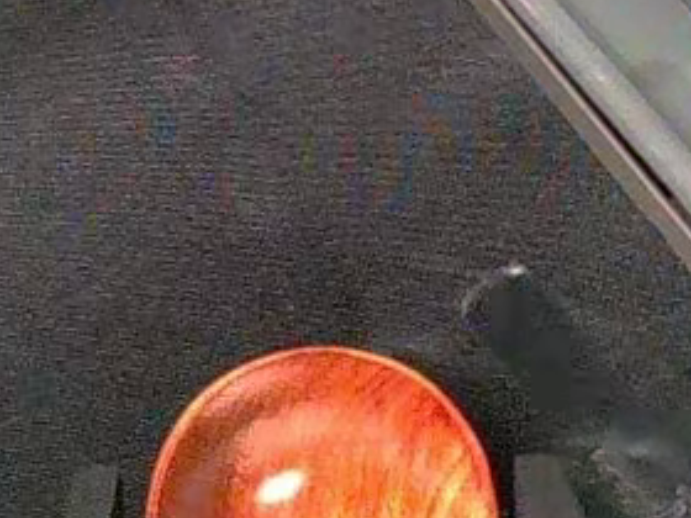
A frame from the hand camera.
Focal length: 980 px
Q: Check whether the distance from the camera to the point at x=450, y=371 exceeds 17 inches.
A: No
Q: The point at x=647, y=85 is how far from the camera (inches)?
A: About 8.4 inches
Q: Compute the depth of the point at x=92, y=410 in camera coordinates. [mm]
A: About 203 millimeters
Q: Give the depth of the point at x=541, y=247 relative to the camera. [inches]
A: About 8.5 inches
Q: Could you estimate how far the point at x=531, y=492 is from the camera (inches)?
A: About 7.3 inches
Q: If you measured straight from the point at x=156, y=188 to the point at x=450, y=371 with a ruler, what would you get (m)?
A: About 0.075 meters
